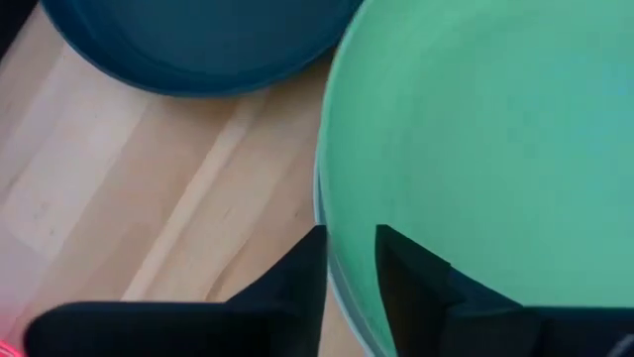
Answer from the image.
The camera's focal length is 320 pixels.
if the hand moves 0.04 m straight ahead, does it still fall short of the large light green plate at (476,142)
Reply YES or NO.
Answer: YES.
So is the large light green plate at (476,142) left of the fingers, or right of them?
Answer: Right.
